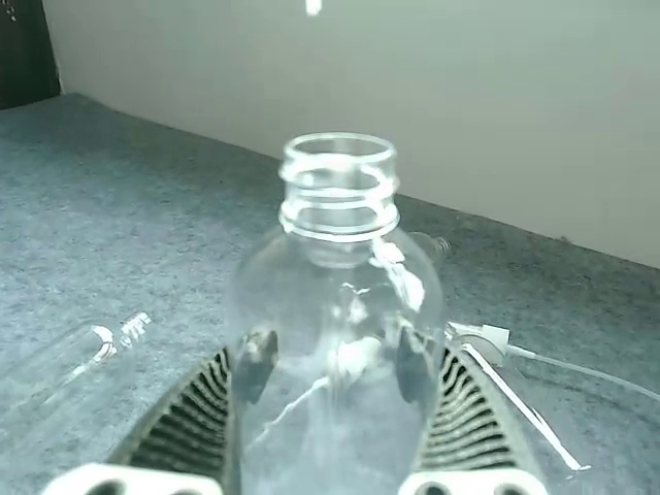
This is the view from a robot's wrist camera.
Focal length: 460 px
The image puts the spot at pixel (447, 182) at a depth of 47.4 cm.
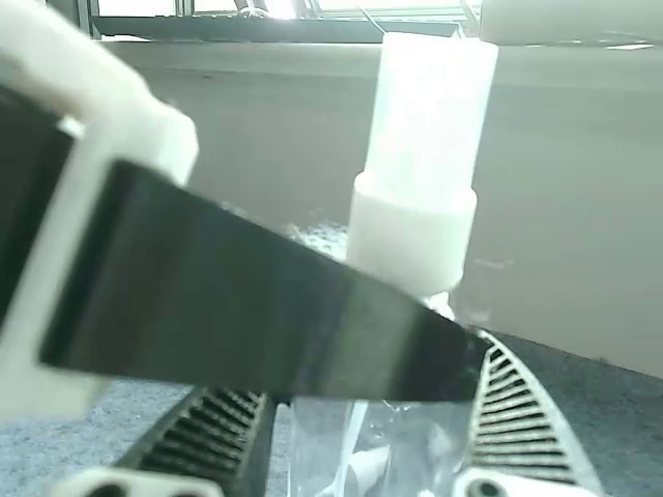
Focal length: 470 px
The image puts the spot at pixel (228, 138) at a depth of 59.1 cm.
